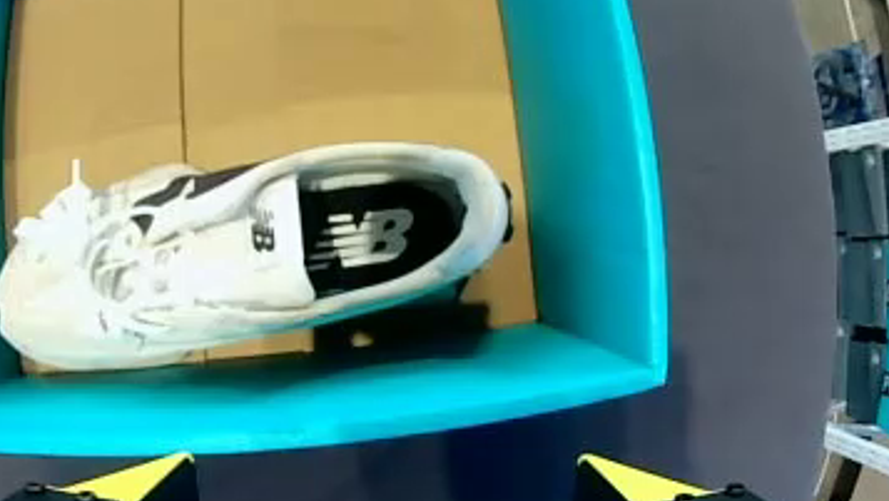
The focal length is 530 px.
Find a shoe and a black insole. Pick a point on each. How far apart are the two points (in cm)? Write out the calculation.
Shoe: pixel (150, 270), depth ~ 21.7 cm
Black insole: pixel (372, 233), depth ~ 26.7 cm
Difference in the image plane ~ 10.0 cm
Depth difference = 26.7 - 21.7 = 5.0 cm
Total distance = sqrt(difference in the image plane**2 + depth difference**2) = sqrt(10.0**2 + 5.0**2) = 11.2 cm
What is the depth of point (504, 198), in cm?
19.7
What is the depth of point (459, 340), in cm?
30.0
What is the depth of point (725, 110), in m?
0.340
